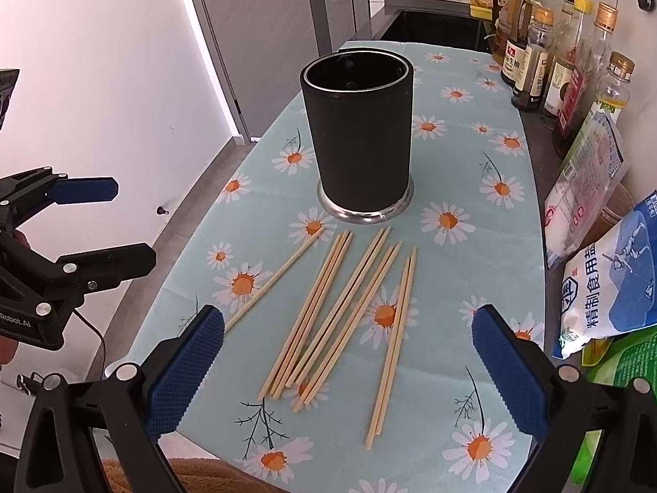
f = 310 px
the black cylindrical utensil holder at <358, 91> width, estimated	9.7 centimetres
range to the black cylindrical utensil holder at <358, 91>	23.2 centimetres
